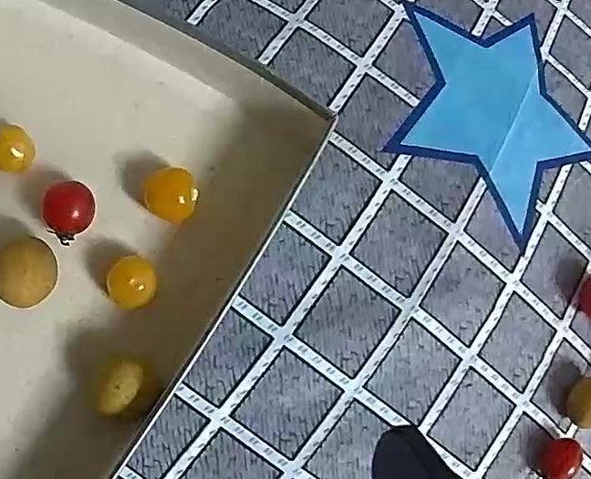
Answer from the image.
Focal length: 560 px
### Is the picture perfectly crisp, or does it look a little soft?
A little soft

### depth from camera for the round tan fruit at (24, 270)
0.190 m.

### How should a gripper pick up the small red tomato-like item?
Gently, without squeezing hard

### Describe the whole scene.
A shallow, pale box holds several small round items in red, yellow and tan, resembling tomatoes and small potatoes. It sits on a grey surface with a white grid pattern, next to a blue star with a dark blue border. A few more red and tan items lie at the right edge, and a dark rounded shape pokes in at the bottom.

